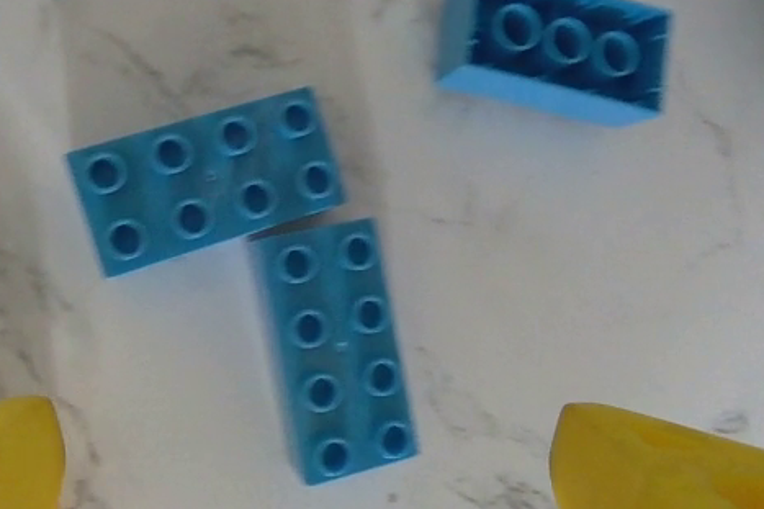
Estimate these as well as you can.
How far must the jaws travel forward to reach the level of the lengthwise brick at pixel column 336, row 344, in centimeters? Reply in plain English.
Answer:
Approx. 5.9 cm.
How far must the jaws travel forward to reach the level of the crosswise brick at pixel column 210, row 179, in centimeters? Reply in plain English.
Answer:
Approx. 7.3 cm.
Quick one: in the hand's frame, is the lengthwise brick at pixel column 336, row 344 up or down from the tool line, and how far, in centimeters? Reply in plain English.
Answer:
The up/down move of the end effector in its own frame that lines it up with the lengthwise brick at pixel column 336, row 344 is 3.1 cm down.
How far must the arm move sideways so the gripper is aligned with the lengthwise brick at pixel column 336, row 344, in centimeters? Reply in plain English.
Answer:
Just about 0.7 cm to the right.
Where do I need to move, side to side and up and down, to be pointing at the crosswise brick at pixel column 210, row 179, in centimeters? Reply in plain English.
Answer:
Correction is 2.4 cm to the left and 0.8 cm up.
